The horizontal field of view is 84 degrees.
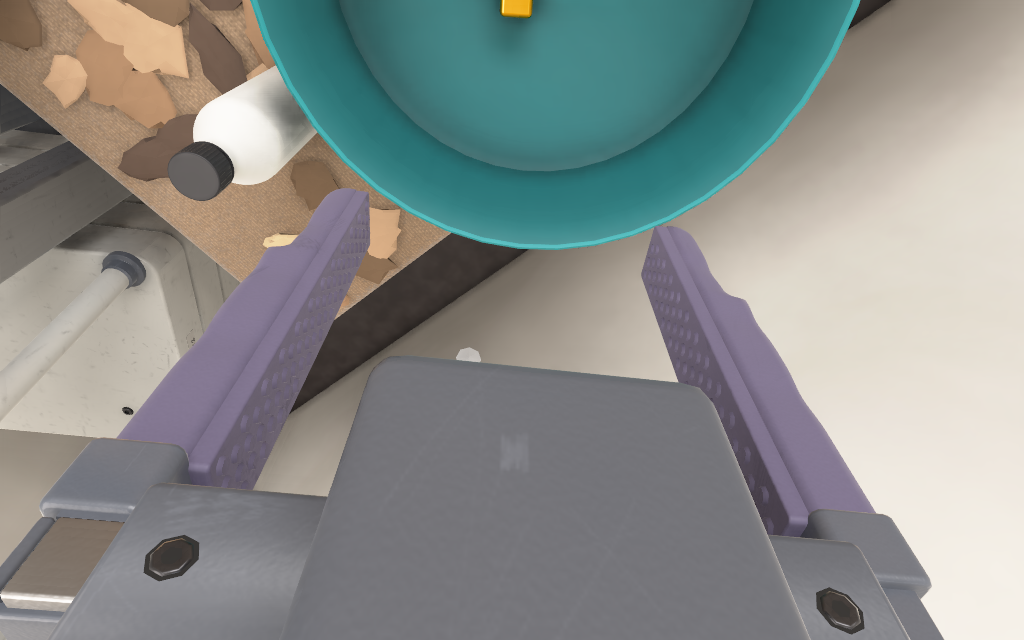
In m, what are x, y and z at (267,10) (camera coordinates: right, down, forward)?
(-0.155, -0.197, 0.363)

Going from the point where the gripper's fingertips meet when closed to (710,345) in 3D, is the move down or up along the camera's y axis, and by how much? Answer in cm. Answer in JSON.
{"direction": "down", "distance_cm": 3.0}

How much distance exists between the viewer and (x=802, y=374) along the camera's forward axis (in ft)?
2.16

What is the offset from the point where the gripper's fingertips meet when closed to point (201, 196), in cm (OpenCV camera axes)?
(-19.5, -5.3, 19.4)

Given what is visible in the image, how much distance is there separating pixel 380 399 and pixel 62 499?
5.0 cm

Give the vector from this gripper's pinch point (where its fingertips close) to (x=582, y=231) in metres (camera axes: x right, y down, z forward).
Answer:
(0.056, -0.045, 0.285)

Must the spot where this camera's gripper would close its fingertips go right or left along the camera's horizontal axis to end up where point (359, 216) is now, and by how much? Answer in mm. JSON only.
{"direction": "left", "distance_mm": 39}

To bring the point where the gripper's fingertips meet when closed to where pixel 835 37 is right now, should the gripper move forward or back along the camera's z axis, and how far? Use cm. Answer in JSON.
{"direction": "forward", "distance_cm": 19.8}

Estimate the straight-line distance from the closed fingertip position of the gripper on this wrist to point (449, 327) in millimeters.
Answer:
1258

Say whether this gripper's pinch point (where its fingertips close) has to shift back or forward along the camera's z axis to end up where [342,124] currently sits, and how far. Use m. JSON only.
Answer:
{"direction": "forward", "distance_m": 0.246}

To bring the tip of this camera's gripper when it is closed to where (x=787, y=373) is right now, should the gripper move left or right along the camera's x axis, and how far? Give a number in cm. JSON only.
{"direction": "right", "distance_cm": 5.4}

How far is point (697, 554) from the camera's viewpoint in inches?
1.47

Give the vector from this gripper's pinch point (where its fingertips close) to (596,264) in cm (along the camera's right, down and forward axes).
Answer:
(17.1, -8.7, 98.4)

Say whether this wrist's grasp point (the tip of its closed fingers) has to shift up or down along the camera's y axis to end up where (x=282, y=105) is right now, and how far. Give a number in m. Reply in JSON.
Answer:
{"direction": "up", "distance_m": 0.135}

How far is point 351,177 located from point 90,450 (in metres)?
0.52

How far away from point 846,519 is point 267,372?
91mm

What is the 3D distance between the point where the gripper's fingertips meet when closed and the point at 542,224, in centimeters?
29.7

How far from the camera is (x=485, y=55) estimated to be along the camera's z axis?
48.9 centimetres

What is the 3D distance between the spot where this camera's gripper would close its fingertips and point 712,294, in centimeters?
6.1

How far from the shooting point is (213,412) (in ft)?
0.28
